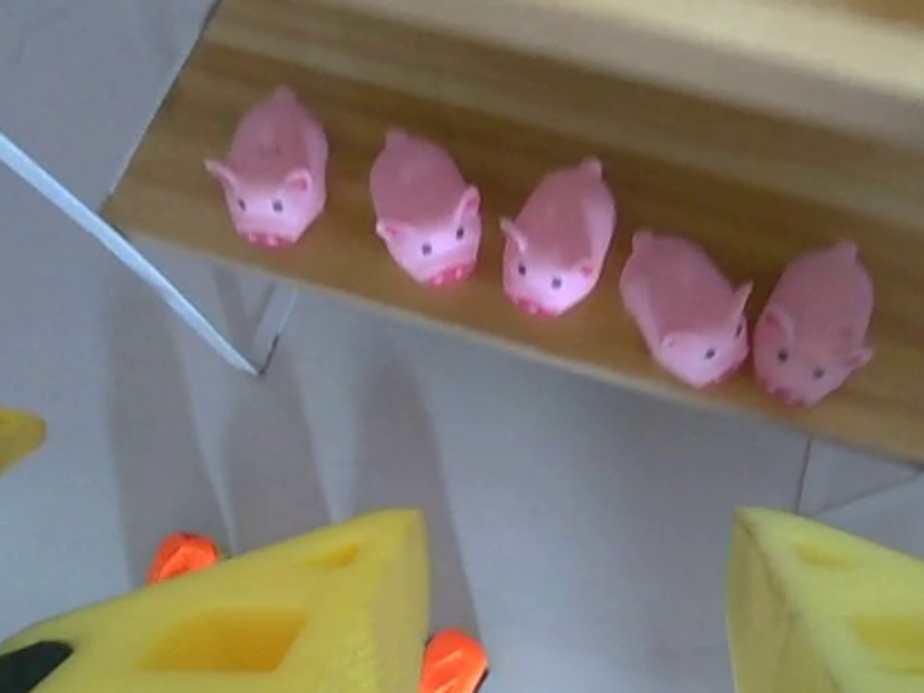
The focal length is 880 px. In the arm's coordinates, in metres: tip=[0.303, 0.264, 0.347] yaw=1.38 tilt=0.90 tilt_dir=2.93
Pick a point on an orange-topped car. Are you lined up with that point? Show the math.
Orange-topped car: at (455, 662)
Going straight down, the gripper lands at: (556, 622)
Offset right in the picture ≈ -0.041 m
Offset up in the picture ≈ -0.017 m
Picture right, in the arm's axes = (cos(yaw), sin(yaw)) = (cos(1.38), sin(1.38)) = (0.190, 0.982)
Picture up, in the arm's axes = (-sin(yaw), cos(yaw)) = (-0.982, 0.190)
Move = offset right × picture right + offset up × picture up = -0.041 × (0.190, 0.982) + (-0.017) × (-0.982, 0.190) = (0.009, -0.043) m
Target = tip + move = (0.303, 0.264) + (0.009, -0.043) = (0.312, 0.221) m
Length of the move = √(0.009² + (-0.043)²) = 0.044 m
Lined up (within 0.02 m)? 0.044 ≥ 0.02, so no
